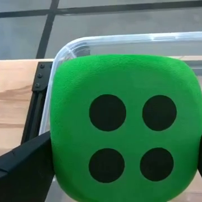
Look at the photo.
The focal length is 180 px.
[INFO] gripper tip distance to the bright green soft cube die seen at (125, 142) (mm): 24
